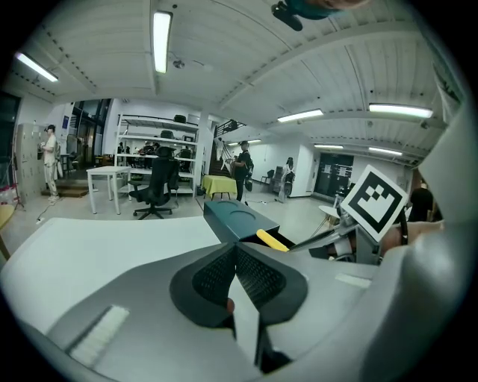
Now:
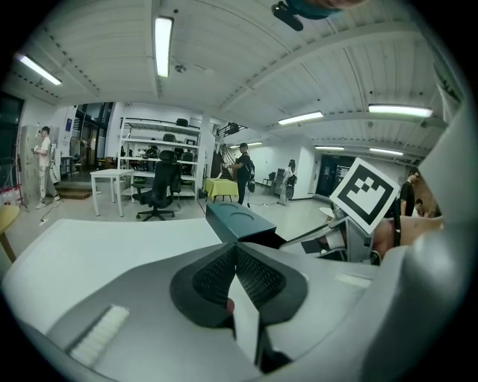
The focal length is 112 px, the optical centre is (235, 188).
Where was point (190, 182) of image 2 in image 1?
[187, 179]
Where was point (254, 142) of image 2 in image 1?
[253, 139]
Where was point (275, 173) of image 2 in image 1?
[273, 171]
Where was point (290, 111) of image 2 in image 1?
[290, 109]
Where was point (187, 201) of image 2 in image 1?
[184, 198]
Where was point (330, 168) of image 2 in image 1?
[329, 167]
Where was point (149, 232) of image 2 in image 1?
[144, 231]
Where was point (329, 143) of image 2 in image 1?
[328, 142]
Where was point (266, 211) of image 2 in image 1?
[264, 209]
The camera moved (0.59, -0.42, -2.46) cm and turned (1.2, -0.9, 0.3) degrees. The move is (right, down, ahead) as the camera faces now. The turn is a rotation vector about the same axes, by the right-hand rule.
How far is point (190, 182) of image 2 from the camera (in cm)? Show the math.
Same point in image 1: (187, 179)
Lens distortion: small
With the camera's turn undone = (187, 179) rotated by (-1.2, 0.9, -0.3) degrees = (189, 182)
Parallax in x = 189 - 190 = -1 px, too small to triangulate
Depth ≈ 349.6 cm
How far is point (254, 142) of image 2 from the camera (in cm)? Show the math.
Same point in image 1: (253, 139)
Lens distortion: small
With the camera's turn undone = (253, 139) rotated by (-1.2, 0.9, -0.3) degrees = (254, 142)
Parallax in x = 254 - 254 = 0 px, too small to triangulate
Depth ≈ 566.3 cm
